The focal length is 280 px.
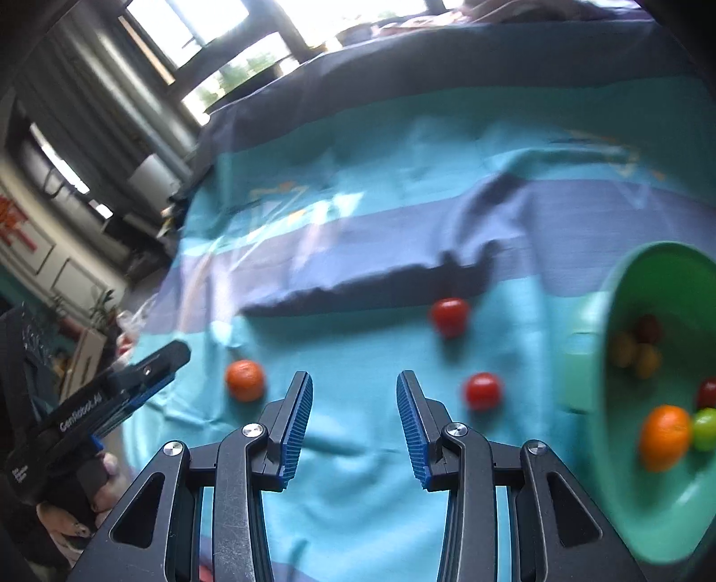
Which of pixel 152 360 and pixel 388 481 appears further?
pixel 388 481

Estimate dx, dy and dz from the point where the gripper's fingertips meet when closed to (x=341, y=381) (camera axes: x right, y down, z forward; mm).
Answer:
(-14, 28, 105)

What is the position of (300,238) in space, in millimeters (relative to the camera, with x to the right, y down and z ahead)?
(-77, -93, 360)

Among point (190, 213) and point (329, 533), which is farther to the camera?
point (190, 213)

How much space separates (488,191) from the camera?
0.248 metres

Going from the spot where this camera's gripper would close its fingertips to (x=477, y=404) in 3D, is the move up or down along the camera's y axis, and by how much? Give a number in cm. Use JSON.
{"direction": "down", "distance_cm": 2.9}

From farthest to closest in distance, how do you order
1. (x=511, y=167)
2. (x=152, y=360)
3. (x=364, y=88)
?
(x=364, y=88), (x=511, y=167), (x=152, y=360)

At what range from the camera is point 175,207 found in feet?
1.904

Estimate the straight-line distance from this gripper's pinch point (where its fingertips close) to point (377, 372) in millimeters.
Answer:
99

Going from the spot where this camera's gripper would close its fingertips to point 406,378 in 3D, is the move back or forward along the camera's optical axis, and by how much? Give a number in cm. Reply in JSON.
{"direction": "back", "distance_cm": 1.8}

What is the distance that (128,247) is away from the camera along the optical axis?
1001mm

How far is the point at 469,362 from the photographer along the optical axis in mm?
196

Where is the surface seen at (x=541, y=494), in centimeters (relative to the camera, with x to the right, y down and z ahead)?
(4.7, 4.8, 4.6)

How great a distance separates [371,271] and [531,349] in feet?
0.491

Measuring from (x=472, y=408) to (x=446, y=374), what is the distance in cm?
3.8

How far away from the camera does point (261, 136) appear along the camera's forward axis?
0.464 m

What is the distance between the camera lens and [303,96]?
40.6cm

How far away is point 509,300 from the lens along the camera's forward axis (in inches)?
6.99

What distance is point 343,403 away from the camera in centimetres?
22.1

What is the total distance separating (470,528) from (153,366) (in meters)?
0.174

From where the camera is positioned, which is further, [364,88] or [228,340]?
[364,88]

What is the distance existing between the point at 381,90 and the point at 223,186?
1.194 feet

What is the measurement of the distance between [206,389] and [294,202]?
322 mm

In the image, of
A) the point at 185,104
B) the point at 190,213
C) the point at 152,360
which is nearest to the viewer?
the point at 152,360

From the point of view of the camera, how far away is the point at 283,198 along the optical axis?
454mm

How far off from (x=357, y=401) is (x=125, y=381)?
171 millimetres

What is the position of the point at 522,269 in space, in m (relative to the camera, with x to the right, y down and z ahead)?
(0.124, -0.028, 0.179)
